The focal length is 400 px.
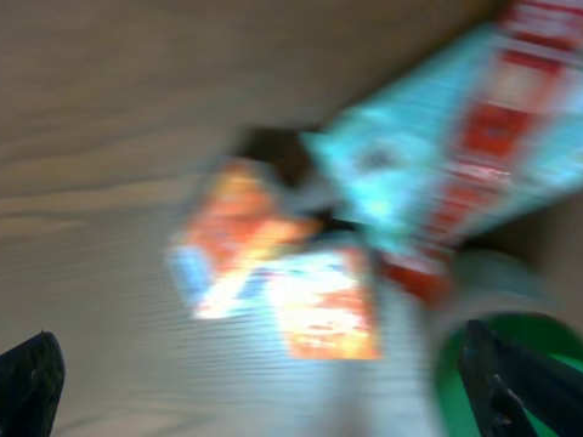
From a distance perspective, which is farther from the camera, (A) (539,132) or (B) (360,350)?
(B) (360,350)

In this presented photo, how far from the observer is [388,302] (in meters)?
0.246

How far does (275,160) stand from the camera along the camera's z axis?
0.217 metres

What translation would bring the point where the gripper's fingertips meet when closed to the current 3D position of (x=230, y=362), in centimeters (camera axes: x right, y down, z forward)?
(-3.5, 7.0, 18.8)

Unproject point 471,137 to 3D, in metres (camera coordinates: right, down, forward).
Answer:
(0.075, -0.034, 0.173)

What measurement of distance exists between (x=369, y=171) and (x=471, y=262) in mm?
75

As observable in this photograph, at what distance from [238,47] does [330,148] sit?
0.069 meters

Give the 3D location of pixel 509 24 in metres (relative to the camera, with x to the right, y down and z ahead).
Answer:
(0.084, -0.075, 0.160)

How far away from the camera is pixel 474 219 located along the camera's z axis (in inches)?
7.39

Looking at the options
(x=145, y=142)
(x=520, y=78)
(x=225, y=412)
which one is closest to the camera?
(x=520, y=78)

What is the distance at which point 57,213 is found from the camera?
0.249m

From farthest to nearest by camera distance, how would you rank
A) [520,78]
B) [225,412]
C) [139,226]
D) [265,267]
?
[225,412] > [139,226] > [265,267] > [520,78]

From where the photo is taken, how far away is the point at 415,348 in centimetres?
25.7

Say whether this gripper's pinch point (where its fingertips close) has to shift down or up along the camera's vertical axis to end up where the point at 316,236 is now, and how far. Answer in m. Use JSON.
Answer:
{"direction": "up", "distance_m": 0.025}

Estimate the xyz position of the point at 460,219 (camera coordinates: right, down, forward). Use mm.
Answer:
(77, 0, 188)

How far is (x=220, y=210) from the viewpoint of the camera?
191 millimetres

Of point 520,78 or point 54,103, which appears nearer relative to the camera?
point 520,78

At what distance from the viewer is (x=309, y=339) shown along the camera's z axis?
0.231 meters

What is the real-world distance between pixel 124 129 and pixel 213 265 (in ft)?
0.322

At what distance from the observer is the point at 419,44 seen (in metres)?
0.187

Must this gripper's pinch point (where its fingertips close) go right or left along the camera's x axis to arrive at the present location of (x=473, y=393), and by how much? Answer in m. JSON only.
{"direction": "right", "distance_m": 0.051}

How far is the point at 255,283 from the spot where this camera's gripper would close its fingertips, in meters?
0.111

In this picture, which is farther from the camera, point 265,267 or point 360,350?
point 360,350

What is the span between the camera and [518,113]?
0.166 m

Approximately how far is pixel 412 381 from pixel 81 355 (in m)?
0.249

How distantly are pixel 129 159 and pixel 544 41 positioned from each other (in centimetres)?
20.7

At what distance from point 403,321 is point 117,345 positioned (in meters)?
0.209
